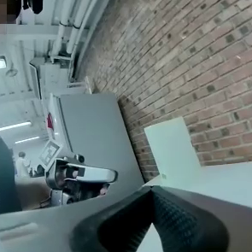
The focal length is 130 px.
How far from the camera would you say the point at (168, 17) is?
63.8 cm.
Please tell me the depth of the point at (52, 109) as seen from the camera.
94.8 cm.
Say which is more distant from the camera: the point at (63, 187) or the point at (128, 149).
The point at (128, 149).
